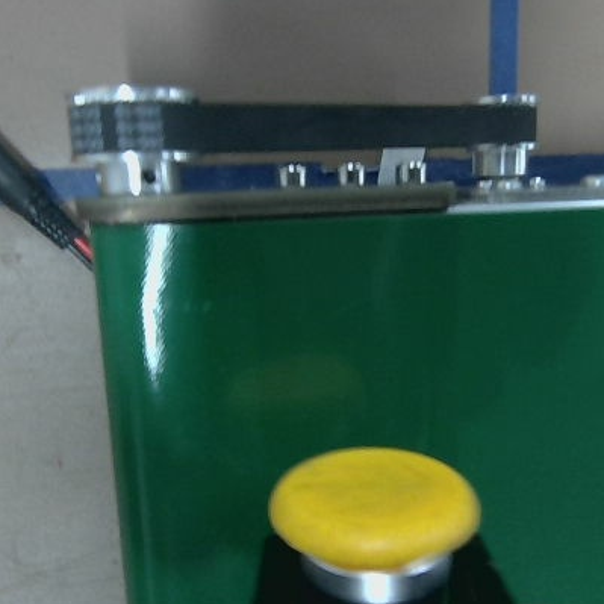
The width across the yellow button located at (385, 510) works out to 1.7 in.
